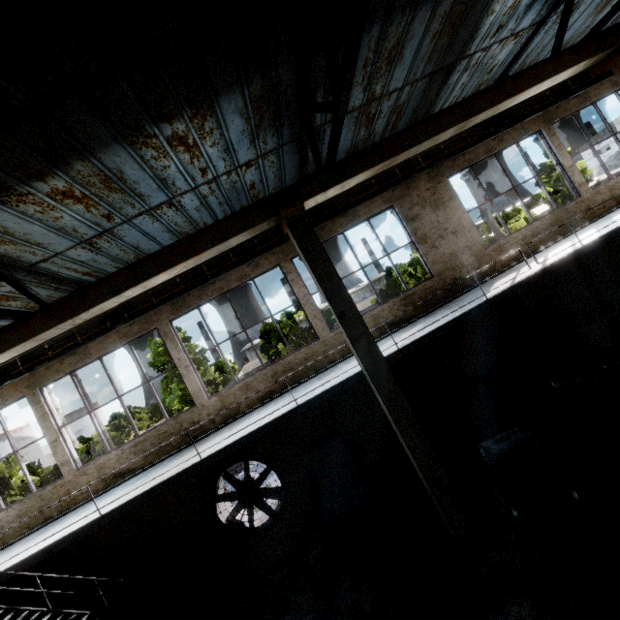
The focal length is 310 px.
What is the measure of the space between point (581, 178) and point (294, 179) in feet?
31.1

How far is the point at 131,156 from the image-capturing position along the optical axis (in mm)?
5520

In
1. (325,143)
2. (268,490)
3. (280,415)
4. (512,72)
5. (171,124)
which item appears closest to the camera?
(171,124)

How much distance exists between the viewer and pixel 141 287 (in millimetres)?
6426

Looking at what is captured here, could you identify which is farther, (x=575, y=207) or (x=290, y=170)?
(x=575, y=207)

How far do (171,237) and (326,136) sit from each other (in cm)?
504

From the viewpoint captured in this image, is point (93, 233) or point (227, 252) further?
point (227, 252)

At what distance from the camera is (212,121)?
5.71 metres

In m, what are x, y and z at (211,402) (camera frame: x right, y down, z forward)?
(-2.87, 2.70, 9.06)

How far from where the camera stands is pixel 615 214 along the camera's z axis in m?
9.34

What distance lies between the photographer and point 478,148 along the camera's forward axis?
10117 millimetres

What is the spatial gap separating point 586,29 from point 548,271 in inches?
343

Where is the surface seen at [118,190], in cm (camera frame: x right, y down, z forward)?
(-377, -236, 611)

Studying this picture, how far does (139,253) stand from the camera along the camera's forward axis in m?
8.70

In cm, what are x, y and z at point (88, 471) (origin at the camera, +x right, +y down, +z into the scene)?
(-625, 456, 876)

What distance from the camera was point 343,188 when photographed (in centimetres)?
694

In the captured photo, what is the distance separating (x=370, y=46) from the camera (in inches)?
234

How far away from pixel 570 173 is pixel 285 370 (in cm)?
1125

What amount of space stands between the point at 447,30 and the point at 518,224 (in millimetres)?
25764

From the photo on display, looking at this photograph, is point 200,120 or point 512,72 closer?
point 200,120

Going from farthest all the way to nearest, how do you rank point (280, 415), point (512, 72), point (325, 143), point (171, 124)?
point (512, 72), point (325, 143), point (280, 415), point (171, 124)

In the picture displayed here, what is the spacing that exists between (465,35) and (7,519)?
17.0 meters

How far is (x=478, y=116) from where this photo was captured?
22.9ft
